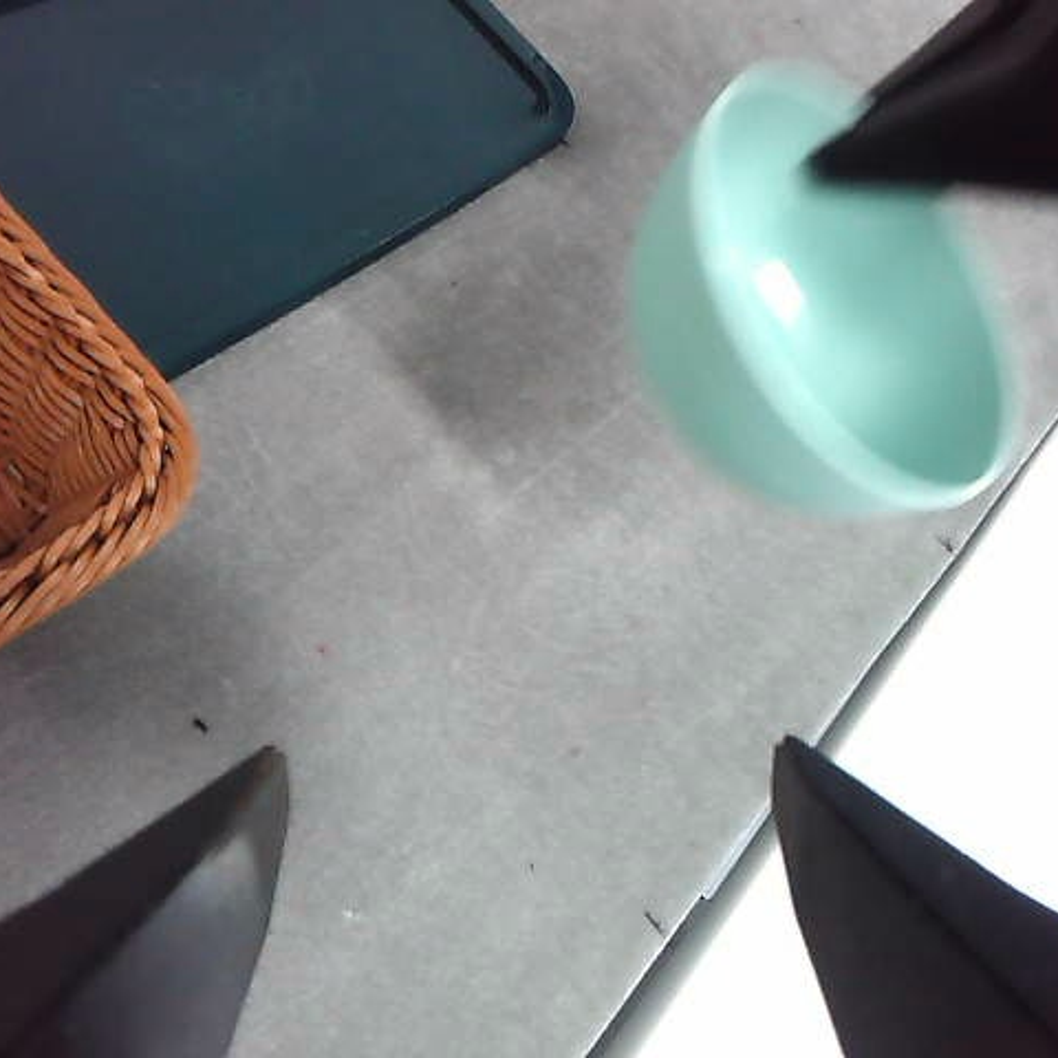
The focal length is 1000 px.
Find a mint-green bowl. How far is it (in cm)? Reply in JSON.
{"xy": [814, 329], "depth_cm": 32.0}
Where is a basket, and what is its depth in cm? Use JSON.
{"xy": [16, 441], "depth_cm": 29.7}
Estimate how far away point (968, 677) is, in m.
0.417
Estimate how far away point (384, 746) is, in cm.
31.9
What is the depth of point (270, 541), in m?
0.331
